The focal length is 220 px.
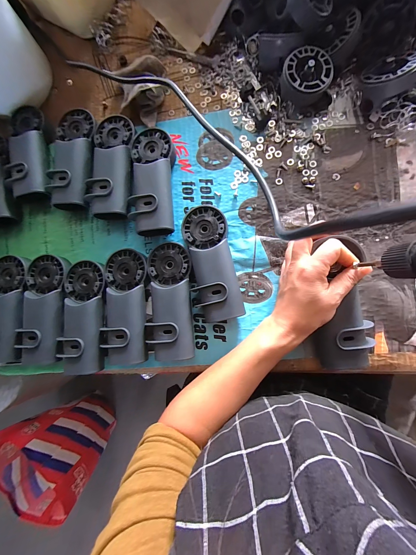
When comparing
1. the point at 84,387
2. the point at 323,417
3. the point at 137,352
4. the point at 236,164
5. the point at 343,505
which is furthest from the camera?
the point at 84,387

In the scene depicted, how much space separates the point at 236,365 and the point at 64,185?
36.0 centimetres

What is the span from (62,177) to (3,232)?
0.15 metres

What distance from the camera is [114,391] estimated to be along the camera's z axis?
3.591ft

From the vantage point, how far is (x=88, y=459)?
2.854 feet

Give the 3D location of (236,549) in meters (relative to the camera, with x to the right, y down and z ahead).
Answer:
(0.018, 0.168, 0.138)

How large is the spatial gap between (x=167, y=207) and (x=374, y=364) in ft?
1.17

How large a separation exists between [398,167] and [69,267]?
1.640 ft

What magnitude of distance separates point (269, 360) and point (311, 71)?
0.38m

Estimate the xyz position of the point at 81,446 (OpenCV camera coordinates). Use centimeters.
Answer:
(-49.5, 65.9, 87.4)

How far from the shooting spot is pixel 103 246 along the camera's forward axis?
0.36m

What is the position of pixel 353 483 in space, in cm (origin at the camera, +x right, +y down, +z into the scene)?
(8.6, 12.2, 13.3)

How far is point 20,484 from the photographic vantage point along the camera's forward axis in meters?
0.79

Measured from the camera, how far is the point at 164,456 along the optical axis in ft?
0.71

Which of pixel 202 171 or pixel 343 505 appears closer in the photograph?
pixel 343 505

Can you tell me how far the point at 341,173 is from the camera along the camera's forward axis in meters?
0.32

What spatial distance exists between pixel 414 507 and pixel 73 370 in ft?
1.19

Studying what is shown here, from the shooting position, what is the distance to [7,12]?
0.32 m

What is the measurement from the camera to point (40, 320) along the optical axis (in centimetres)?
32.4

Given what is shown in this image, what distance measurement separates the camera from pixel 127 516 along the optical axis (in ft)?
0.58

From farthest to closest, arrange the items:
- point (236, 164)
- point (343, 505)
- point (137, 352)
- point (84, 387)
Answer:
point (84, 387)
point (236, 164)
point (137, 352)
point (343, 505)

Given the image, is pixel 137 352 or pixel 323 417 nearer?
pixel 323 417

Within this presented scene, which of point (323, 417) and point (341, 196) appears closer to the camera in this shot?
point (323, 417)
